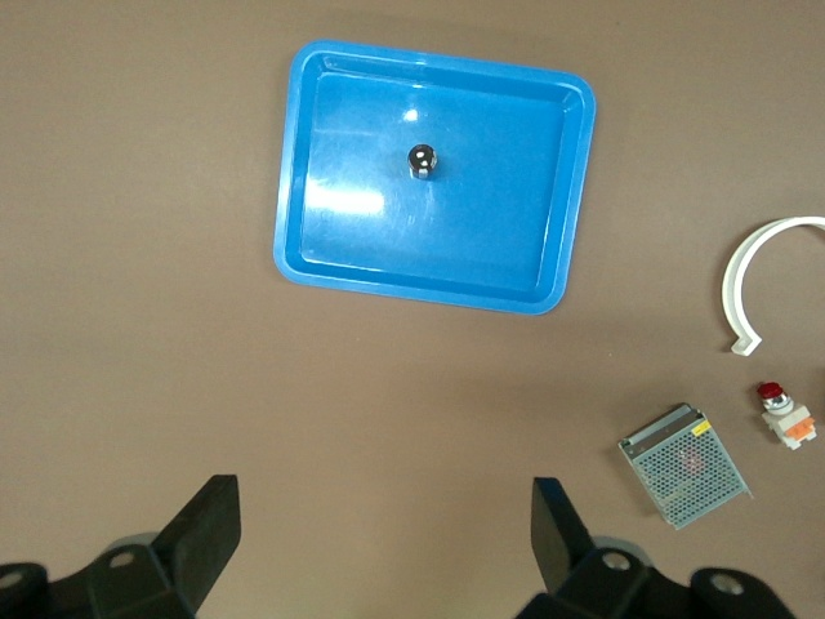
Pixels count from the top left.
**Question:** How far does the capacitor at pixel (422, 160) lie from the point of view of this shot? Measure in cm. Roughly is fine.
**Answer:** ~52 cm

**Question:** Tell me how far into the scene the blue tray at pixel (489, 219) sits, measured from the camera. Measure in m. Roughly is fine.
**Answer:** ~0.58 m

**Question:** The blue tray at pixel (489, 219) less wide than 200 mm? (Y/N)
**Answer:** N

